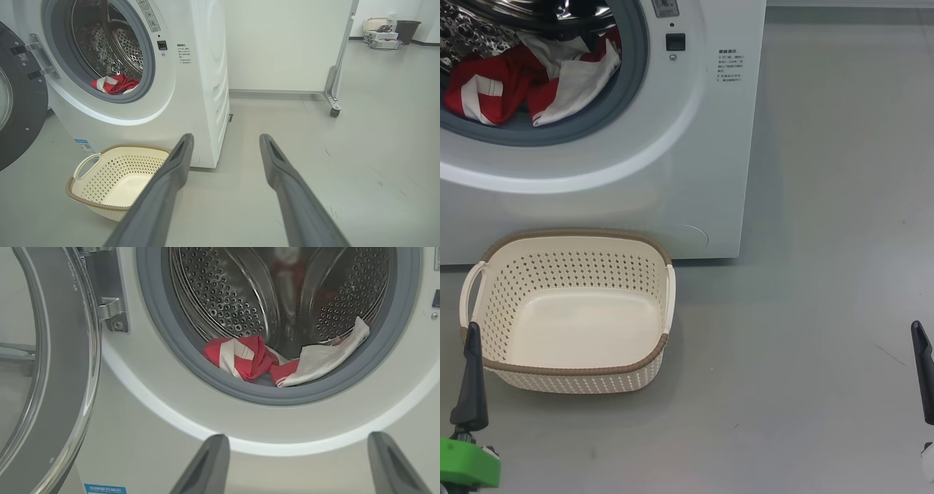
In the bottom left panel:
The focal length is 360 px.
Input: Find the difference in distance from the camera, the spot at pixel (260, 261) versus the spot at pixel (107, 475).
A) 55.4 inches B) 12.4 inches C) 5.9 inches D) 26.2 inches
Output: C) 5.9 inches
Input: What distance separates the clothes at (318, 361) from the camera?
A) 19.6 inches B) 32.4 inches
Output: A) 19.6 inches
Input: Estimate how far from the lens the spot at pixel (113, 254) is.
A) 17.1 inches B) 10.6 inches
Output: A) 17.1 inches
